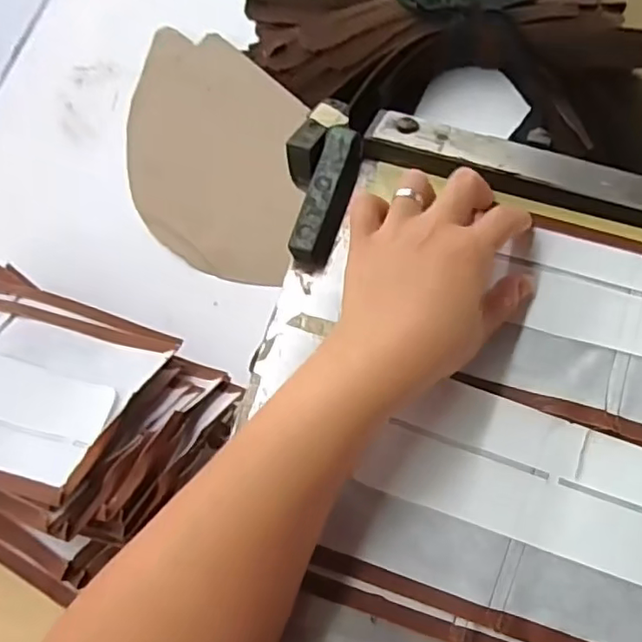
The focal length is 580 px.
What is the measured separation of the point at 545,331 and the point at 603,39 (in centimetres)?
32.2

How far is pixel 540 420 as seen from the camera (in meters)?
0.293

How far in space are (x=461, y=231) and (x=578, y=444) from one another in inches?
4.93

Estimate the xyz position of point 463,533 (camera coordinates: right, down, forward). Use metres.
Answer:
(0.073, 0.109, 0.278)

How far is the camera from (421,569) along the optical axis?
0.276 metres

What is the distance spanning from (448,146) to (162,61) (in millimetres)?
336

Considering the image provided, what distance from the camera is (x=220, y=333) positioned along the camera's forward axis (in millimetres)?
492

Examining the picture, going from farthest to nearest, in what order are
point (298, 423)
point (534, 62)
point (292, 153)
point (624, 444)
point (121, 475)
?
point (534, 62) > point (292, 153) > point (121, 475) > point (624, 444) > point (298, 423)

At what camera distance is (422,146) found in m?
0.358

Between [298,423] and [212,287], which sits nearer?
[298,423]

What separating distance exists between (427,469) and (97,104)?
461 mm

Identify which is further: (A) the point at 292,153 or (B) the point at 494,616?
(A) the point at 292,153

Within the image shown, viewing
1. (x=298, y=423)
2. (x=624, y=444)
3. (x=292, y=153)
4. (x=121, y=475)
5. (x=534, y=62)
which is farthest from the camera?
(x=534, y=62)

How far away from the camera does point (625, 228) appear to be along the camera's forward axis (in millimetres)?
328

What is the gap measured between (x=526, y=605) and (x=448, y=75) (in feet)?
1.479

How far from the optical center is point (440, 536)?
0.280 metres

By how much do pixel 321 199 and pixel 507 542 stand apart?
21.5cm

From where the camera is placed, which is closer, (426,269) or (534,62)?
(426,269)

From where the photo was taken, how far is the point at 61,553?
12.79 inches

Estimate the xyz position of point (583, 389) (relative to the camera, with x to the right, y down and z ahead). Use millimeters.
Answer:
(143, 36, 296)

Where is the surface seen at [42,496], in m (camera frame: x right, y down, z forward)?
(-0.138, 0.094, 0.324)

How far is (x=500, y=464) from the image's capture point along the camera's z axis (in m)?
0.287

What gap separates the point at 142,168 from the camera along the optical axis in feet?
1.864
